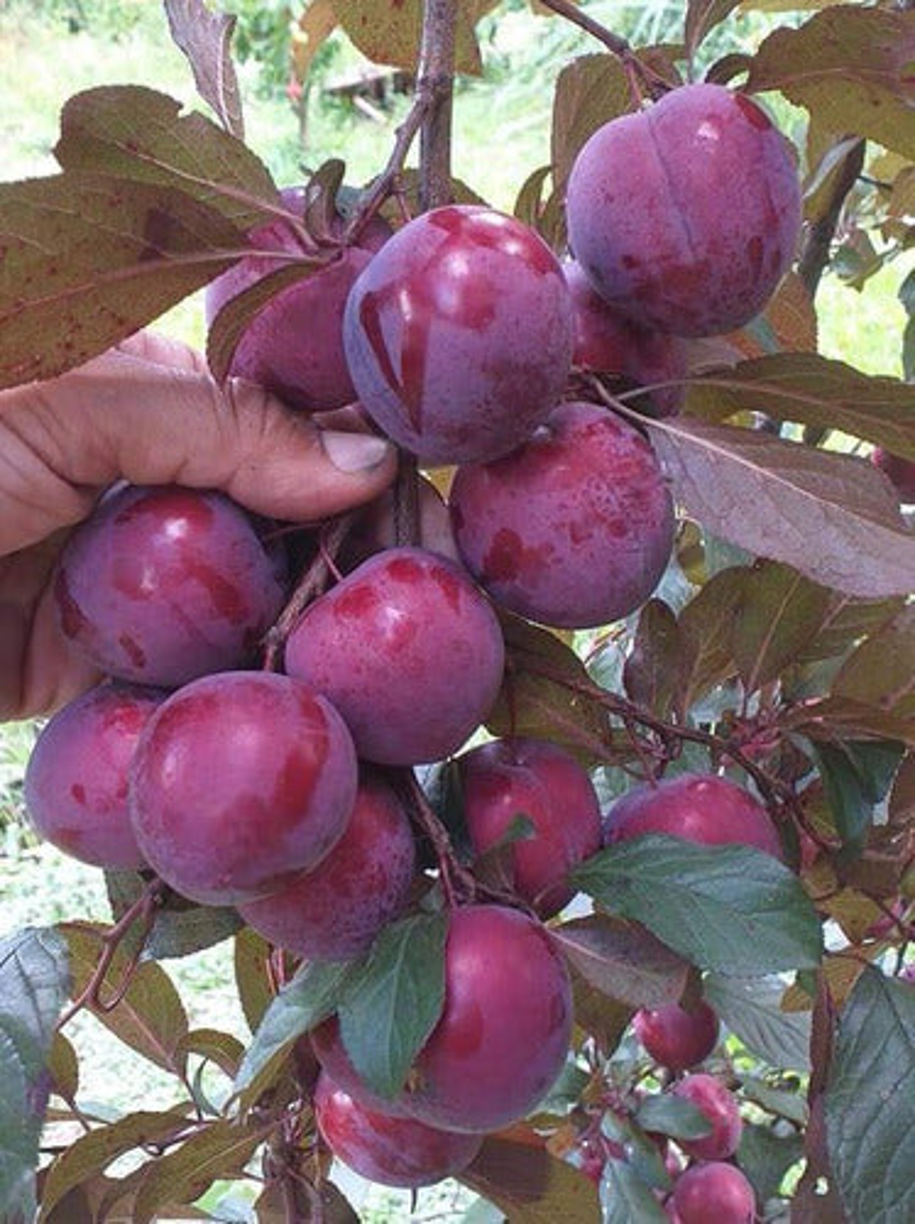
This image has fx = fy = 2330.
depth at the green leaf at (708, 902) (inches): 19.2
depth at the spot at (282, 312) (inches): 19.7
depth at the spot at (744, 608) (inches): 22.5
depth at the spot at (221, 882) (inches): 17.9
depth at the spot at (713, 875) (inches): 19.4
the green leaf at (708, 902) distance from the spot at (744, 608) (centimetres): 10.4
